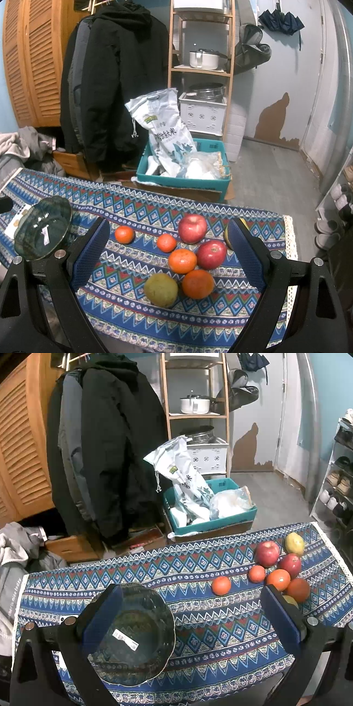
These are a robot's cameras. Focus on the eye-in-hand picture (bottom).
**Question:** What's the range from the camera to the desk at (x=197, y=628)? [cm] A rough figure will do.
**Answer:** 32 cm

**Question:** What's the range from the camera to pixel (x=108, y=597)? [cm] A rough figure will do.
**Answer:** 9 cm

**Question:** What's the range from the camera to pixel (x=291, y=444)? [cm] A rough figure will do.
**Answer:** 133 cm

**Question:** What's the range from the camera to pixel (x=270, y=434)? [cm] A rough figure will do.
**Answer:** 141 cm

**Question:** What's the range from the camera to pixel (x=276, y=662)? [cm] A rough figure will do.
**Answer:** 22 cm

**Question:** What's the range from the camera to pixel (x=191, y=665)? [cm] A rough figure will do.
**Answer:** 25 cm

